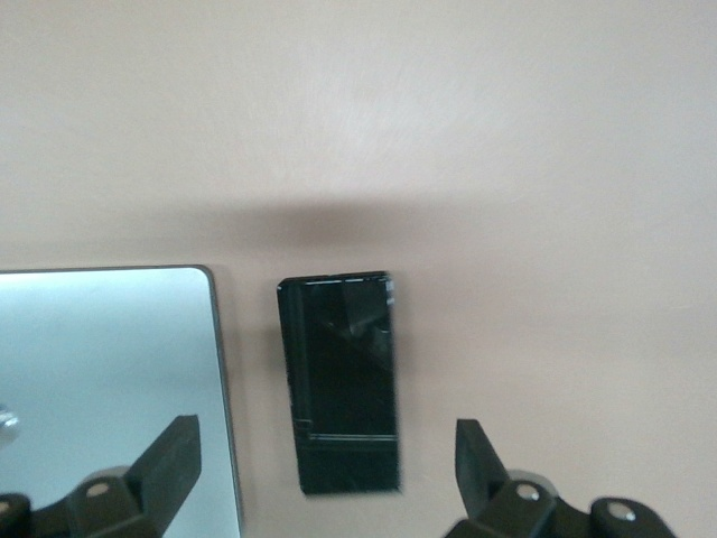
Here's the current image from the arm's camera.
fingertip-to-black phone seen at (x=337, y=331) distance: 11.8 cm
